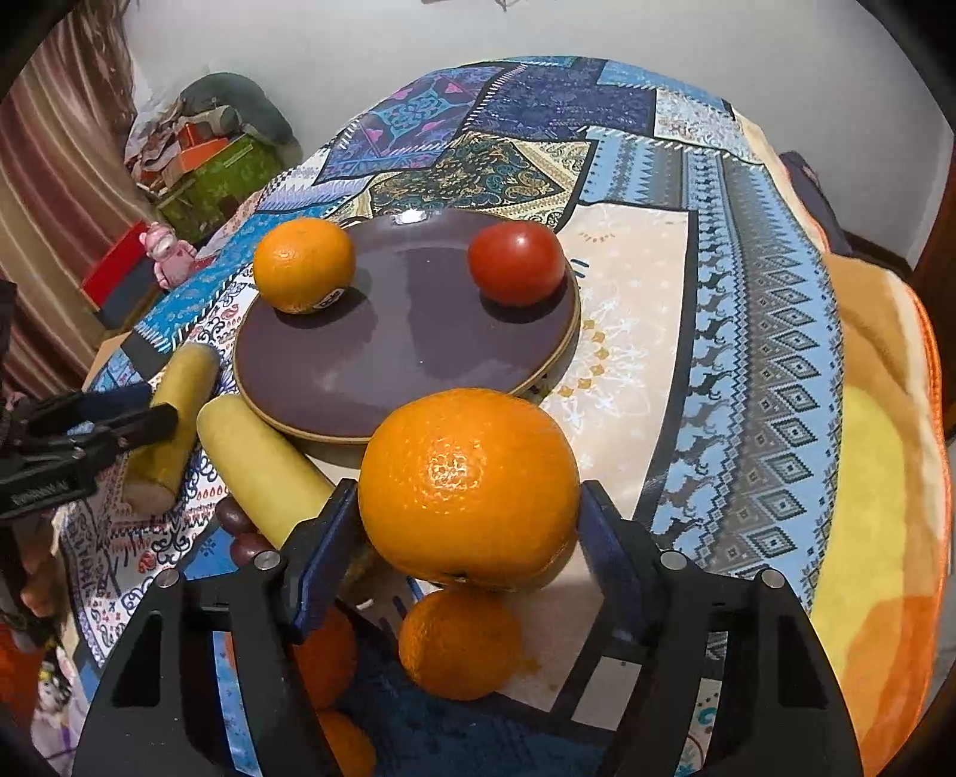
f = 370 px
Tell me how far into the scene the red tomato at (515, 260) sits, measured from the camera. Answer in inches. Around 6.3 inches.
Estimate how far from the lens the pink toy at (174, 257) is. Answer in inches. It's about 27.1 inches away.
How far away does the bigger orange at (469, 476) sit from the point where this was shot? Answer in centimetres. Somewhere near 8.5 centimetres.
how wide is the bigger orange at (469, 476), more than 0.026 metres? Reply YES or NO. YES
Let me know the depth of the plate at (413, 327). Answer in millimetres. Roughly 192 millimetres.
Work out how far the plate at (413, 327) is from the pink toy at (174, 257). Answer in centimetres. It's about 94.2 centimetres.
